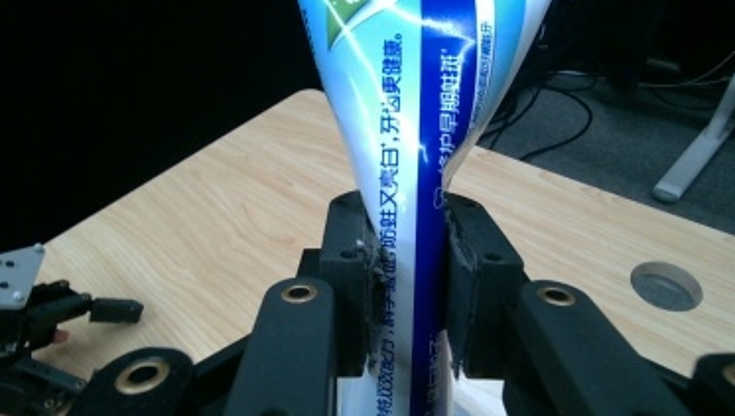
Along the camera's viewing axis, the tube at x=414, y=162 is 83 millimetres out.
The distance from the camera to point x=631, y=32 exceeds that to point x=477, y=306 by 1282 millimetres.
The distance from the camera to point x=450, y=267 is 88 millimetres.
